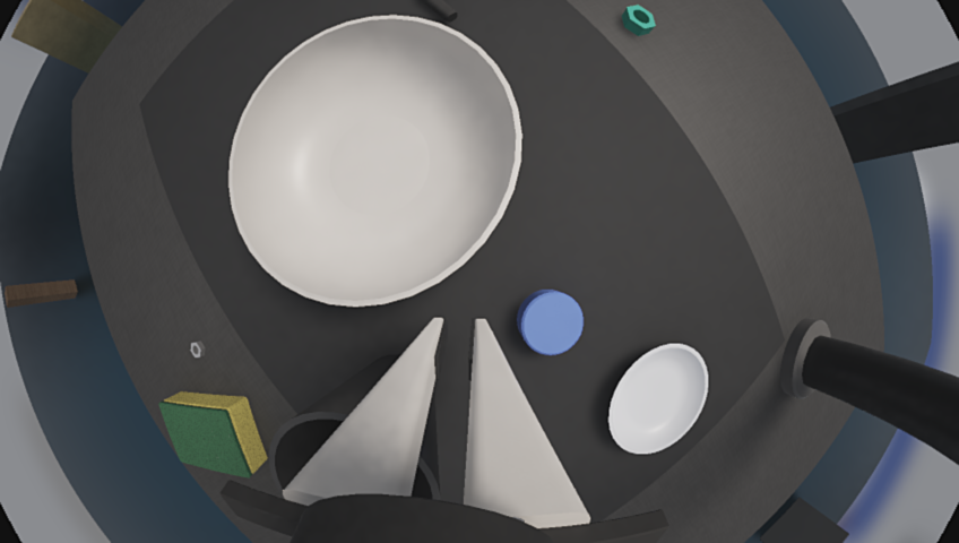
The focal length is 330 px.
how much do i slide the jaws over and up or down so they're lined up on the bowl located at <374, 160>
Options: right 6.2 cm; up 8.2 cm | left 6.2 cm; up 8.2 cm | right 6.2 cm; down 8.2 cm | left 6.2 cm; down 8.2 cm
left 6.2 cm; up 8.2 cm
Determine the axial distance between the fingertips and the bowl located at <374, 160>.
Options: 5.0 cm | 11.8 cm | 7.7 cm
7.7 cm
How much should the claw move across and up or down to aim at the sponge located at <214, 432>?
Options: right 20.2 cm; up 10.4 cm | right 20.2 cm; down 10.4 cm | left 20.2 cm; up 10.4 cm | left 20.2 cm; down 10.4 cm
left 20.2 cm; down 10.4 cm
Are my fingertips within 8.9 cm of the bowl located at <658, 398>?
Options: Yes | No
No
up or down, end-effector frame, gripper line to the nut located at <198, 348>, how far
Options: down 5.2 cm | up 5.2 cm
down 5.2 cm
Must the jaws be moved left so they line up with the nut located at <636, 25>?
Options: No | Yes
No
